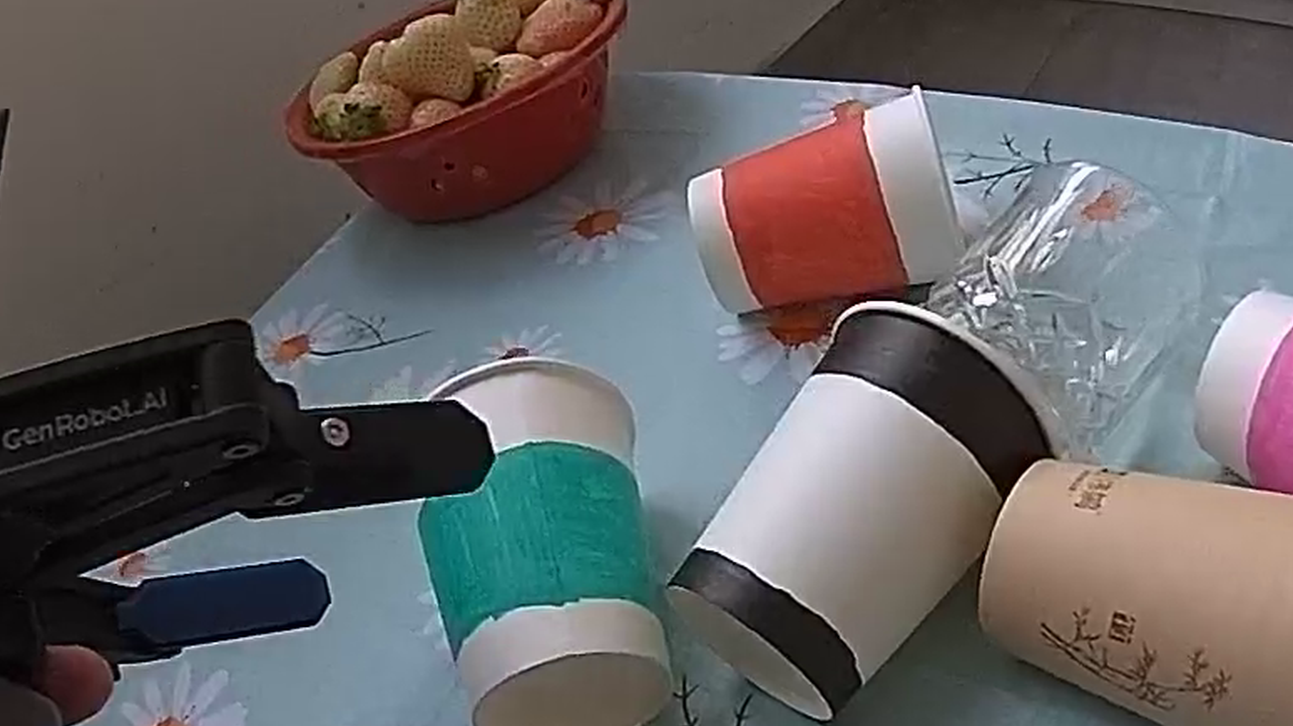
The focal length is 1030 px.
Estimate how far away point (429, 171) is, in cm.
44.9
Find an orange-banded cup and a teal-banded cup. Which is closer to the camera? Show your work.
Orange-banded cup: pixel (820, 219), depth ≈ 34.5 cm
Teal-banded cup: pixel (552, 571), depth ≈ 25.2 cm
Comparison: 25.2 < 34.5
Closer: teal-banded cup
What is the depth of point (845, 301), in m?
0.386
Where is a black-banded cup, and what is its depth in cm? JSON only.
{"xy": [862, 512], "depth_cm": 24.3}
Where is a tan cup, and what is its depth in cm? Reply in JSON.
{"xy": [1180, 613], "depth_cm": 20.8}
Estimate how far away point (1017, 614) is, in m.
0.239
